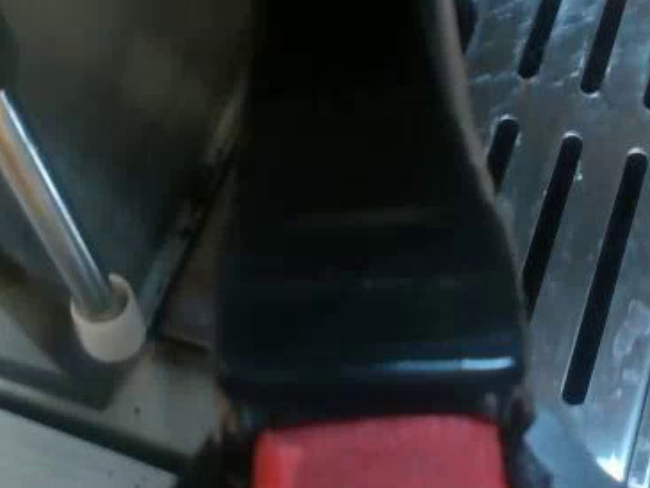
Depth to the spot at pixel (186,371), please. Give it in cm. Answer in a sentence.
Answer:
Looking through the camera, the spot at pixel (186,371) is about 24.5 cm away.
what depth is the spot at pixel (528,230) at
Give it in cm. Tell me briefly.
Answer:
The spot at pixel (528,230) sits 25.5 cm from the camera.
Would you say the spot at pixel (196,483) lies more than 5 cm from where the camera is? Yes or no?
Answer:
yes
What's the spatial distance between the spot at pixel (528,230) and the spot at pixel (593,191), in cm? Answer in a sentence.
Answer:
Taking depth into account, the spot at pixel (528,230) and the spot at pixel (593,191) are 1.9 cm apart.
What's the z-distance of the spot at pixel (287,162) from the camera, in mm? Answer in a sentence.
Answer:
From where the picture was taken, the spot at pixel (287,162) is about 97 mm away.
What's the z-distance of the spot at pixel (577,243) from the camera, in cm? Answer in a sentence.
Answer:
Measured from the camera, the spot at pixel (577,243) is 25.2 cm away.
